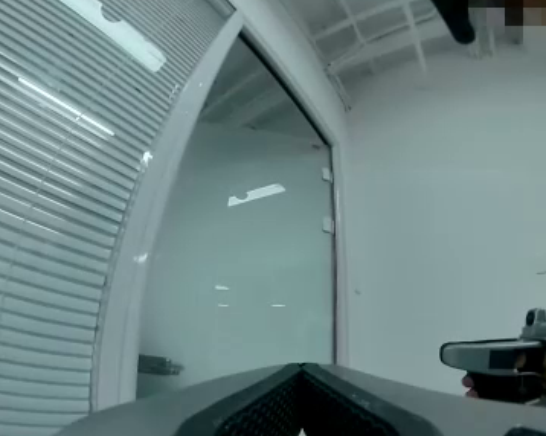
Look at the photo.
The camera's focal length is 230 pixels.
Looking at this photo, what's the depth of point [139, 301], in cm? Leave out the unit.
38.9
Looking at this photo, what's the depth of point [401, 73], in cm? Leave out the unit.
183.1
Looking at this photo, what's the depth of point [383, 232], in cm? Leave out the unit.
127.2
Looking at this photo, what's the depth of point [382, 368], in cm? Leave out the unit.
93.0
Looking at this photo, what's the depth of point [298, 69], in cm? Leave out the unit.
130.0
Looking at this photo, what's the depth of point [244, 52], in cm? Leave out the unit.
100.1
